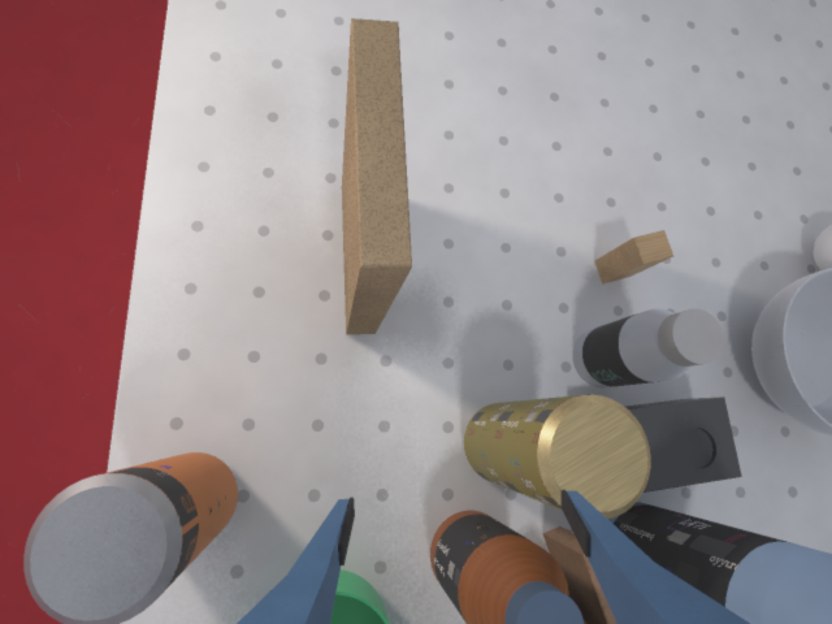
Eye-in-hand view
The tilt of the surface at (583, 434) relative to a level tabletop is 0 deg.
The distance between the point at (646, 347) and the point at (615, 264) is 4 in.
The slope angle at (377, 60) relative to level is 0 deg.
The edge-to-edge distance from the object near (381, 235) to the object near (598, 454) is 3 in.
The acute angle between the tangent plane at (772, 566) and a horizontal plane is 90 deg.
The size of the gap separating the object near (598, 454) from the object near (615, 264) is 5 in.
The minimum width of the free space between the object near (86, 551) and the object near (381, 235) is 4 in.
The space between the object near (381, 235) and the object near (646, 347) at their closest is 6 in.
